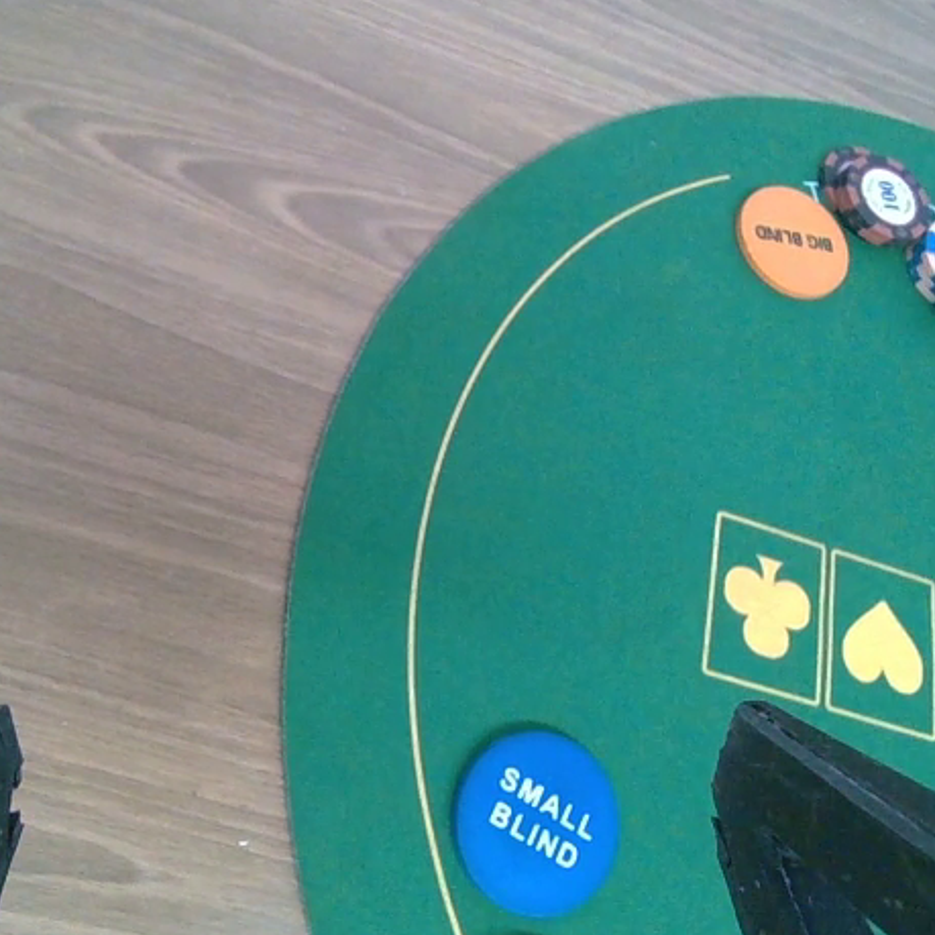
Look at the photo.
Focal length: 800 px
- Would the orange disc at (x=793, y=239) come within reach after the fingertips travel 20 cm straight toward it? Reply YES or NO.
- NO
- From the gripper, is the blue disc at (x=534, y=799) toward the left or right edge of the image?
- right
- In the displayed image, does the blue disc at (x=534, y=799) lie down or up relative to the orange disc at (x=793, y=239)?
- down
